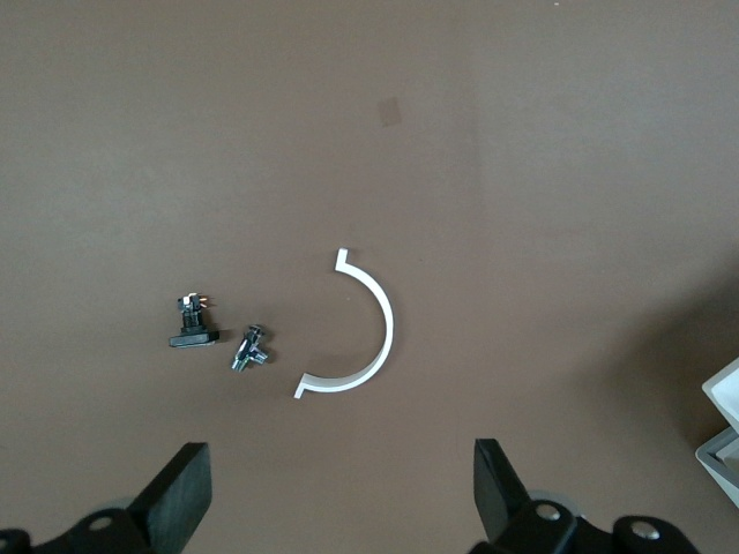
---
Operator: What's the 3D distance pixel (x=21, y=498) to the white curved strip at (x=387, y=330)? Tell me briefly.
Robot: I get 56cm.
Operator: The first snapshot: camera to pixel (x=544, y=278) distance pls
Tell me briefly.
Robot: Roughly 53cm.
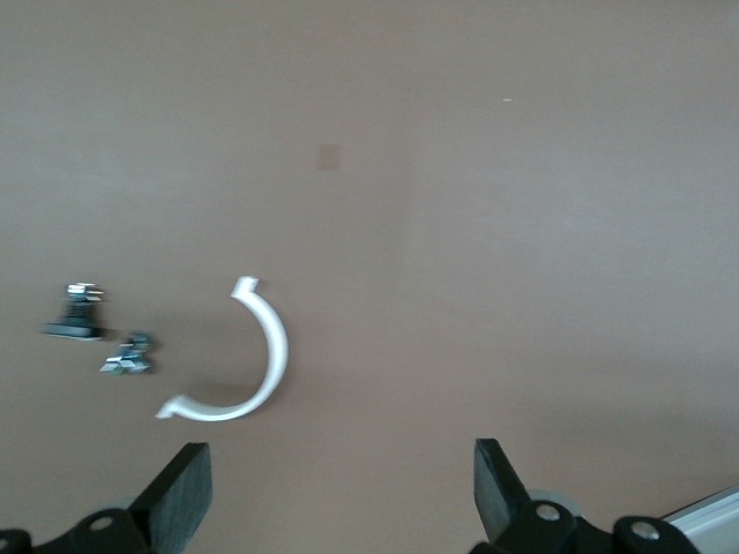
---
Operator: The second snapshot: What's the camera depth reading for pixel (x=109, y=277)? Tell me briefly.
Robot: It's roughly 53cm from the lens.
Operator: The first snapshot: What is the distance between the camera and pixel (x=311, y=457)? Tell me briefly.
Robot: The depth is 59cm.
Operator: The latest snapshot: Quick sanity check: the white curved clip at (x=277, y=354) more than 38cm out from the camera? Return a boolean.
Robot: true
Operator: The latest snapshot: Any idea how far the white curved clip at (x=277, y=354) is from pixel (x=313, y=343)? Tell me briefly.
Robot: Close to 4cm.
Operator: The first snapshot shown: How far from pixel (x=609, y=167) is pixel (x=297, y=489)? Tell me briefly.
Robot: approx 56cm
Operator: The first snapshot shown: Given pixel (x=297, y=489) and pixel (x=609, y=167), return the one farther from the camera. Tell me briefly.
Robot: Pixel (x=297, y=489) is deeper.
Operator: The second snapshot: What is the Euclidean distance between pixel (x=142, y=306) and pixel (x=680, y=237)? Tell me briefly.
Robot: Straight line: 64cm.
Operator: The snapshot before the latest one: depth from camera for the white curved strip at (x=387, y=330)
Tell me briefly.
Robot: The camera is 54cm from the white curved strip at (x=387, y=330).
